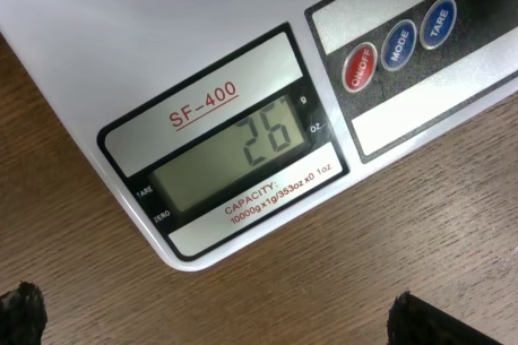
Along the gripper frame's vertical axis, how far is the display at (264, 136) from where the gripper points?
Move 3.2 centimetres up.
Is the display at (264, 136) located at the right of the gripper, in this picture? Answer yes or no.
Yes
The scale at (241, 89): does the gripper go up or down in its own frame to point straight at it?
Move the gripper up.
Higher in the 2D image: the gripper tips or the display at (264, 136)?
The display at (264, 136) is higher in the 2D image.
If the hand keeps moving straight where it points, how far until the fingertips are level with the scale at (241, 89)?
About 4.4 centimetres.
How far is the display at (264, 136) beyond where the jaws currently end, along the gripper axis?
Looks like 4.4 centimetres.
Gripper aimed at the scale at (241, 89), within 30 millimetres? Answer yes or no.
No
